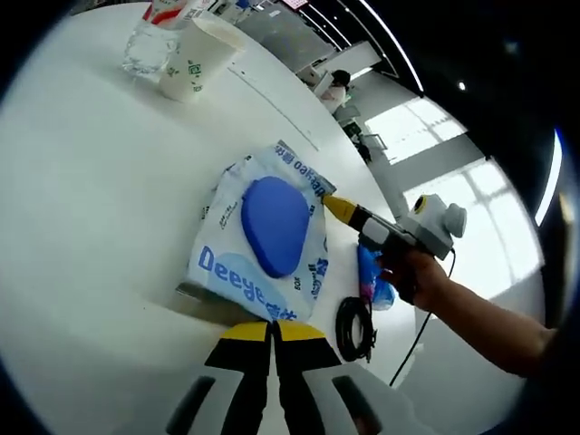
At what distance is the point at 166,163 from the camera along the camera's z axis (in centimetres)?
11.9

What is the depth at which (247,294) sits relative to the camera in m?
0.115

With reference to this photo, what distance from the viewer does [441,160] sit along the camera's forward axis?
1964 mm

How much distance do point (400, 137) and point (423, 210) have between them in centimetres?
347.5

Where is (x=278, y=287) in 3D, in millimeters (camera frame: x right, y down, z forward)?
(-4, 47, 144)

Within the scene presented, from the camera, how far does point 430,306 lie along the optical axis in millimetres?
181

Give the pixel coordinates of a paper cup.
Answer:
(195, 63)

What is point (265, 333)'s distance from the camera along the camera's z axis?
89 mm

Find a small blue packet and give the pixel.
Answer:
(372, 276)

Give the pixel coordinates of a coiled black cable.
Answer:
(355, 328)

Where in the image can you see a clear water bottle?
(149, 50)

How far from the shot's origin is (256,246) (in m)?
0.141

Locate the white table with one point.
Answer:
(91, 227)

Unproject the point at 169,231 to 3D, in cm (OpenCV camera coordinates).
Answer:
(-7.4, 0.3, 10.8)

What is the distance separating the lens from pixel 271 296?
0.430 ft

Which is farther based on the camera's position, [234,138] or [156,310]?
[234,138]

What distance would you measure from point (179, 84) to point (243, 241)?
17.3 centimetres

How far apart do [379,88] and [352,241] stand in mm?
4901

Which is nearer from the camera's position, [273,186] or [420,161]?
[273,186]

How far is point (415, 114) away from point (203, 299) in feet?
13.223

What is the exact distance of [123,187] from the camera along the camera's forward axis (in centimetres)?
9.1
